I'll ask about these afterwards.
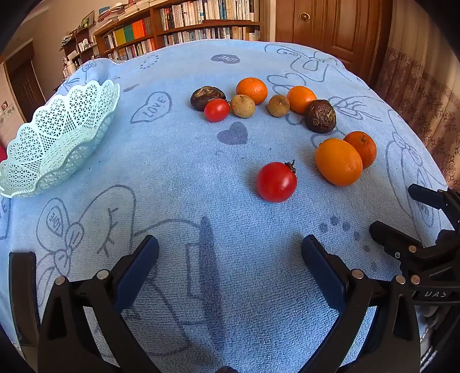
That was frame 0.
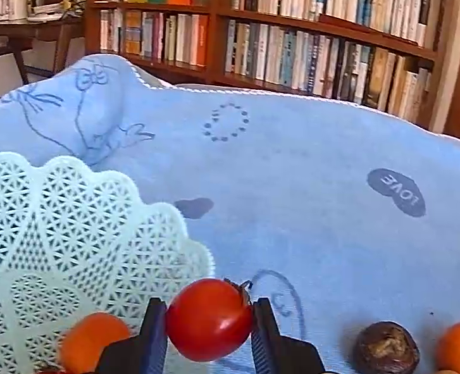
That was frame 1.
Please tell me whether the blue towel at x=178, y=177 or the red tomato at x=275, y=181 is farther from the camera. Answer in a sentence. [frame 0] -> The blue towel is deeper.
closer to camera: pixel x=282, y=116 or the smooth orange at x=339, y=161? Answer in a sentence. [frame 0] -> The smooth orange at x=339, y=161 is closer to the camera.
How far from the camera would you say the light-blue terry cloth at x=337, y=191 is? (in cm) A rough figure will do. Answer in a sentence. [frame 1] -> I'd estimate 36 cm.
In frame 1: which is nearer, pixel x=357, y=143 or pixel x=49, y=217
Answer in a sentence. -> Pixel x=49, y=217 is nearer the lens.
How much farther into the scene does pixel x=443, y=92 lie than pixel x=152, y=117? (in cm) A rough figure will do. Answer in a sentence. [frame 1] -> It's 74 cm farther away.
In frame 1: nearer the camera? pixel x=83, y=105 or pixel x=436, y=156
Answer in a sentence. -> Pixel x=83, y=105 is nearer the lens.
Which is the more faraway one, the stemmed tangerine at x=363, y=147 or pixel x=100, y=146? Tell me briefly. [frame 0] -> Probably pixel x=100, y=146.
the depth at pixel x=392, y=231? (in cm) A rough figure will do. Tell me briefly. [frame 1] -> Approximately 32 cm.
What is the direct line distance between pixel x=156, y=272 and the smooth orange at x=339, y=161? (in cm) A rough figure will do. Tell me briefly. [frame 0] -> Straight line: 15 cm.
